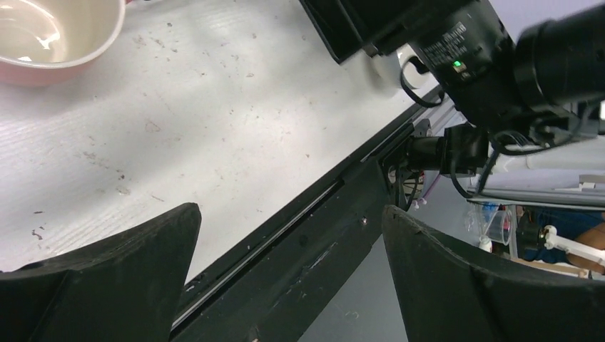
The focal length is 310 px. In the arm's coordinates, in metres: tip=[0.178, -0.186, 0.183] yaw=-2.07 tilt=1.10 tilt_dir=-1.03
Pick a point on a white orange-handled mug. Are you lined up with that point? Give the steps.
White orange-handled mug: at (59, 32)
Going straight down, the gripper lands at: (157, 190)
Error right in the image ≈ -0.071 m
Error up in the image ≈ 0.120 m
Image right, in the arm's axes = (cos(yaw), sin(yaw)) = (cos(-2.07), sin(-2.07)) = (-0.479, -0.878)
Image up, in the arm's axes = (-sin(yaw), cos(yaw)) = (0.878, -0.479)
Move = error right · image right + error up · image up = -0.071 · (-0.479, -0.878) + 0.120 · (0.878, -0.479) = (0.139, 0.005) m
Goal = tip + move = (0.178, -0.186) + (0.139, 0.005) = (0.317, -0.181) m
Distance to move = √(0.139² + 0.005²) = 0.139 m
Lined up (within 0.02 m)? 0.139 ≥ 0.02, so no
